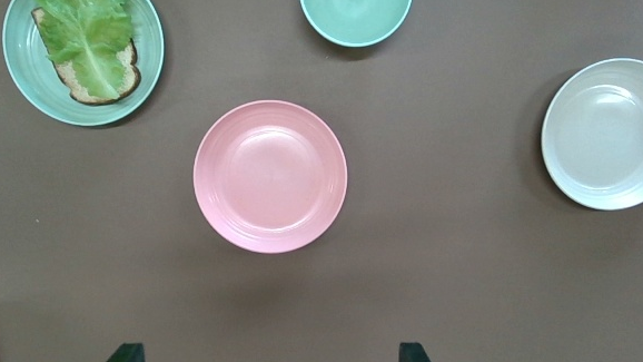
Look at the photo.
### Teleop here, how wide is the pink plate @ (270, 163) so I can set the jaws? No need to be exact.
Approximately 197 mm.

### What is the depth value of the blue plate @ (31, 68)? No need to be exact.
Approximately 548 mm.

